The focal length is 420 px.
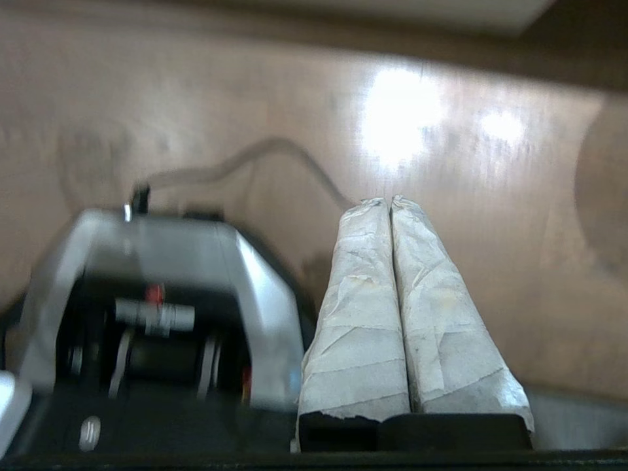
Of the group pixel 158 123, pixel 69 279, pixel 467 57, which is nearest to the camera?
pixel 69 279

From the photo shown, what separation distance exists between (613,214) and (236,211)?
2.548 feet

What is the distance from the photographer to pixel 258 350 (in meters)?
0.67

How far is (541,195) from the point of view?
31.90 inches

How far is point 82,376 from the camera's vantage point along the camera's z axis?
750mm

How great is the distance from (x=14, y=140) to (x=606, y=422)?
1288mm

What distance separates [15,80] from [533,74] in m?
1.06

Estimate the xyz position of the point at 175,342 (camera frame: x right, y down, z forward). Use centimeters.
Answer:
(-23.4, 18.3, 73.9)

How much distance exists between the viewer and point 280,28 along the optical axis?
84.4 cm

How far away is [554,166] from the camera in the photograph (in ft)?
2.62

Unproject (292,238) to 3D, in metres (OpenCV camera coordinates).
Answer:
(-0.044, 0.007, 0.896)

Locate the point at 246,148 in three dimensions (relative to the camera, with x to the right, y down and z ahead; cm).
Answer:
(-13.6, -18.0, 88.4)

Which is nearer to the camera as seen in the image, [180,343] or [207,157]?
[180,343]

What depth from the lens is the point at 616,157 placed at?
781mm

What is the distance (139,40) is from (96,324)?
0.57 metres

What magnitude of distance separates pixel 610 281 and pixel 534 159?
0.30 metres

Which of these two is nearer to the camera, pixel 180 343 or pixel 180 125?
pixel 180 343

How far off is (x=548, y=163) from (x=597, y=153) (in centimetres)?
9.8

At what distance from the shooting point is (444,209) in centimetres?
84.2

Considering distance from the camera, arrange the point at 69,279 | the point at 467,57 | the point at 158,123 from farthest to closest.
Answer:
the point at 158,123
the point at 467,57
the point at 69,279

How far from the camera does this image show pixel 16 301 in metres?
0.74

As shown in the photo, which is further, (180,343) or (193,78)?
(193,78)

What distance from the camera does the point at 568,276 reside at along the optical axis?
2.699 ft
